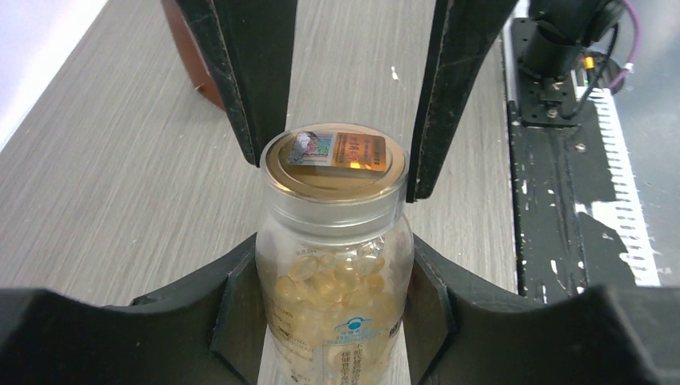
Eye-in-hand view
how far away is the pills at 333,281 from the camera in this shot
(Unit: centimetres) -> 9.1
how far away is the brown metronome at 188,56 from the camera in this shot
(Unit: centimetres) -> 45.1
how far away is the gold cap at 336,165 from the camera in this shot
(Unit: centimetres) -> 8.6
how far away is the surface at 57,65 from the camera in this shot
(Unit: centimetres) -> 57.5
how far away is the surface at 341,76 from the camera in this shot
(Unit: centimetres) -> 51.0
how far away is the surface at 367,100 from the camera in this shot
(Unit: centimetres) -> 48.4
